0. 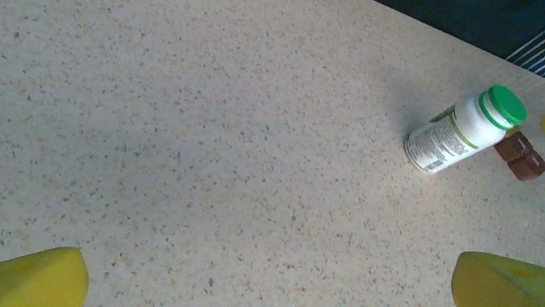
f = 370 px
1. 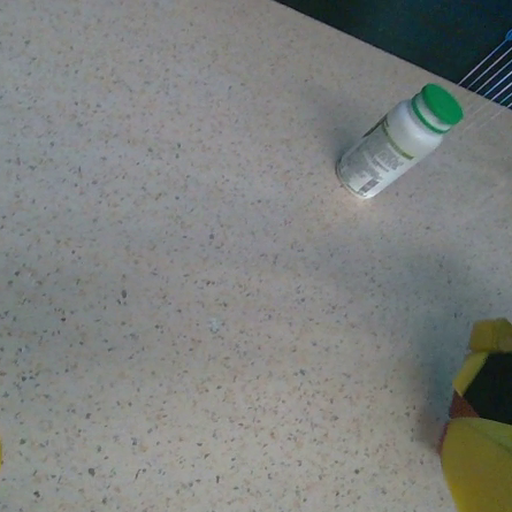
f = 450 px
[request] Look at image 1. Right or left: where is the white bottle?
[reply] right
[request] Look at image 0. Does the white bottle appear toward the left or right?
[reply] right
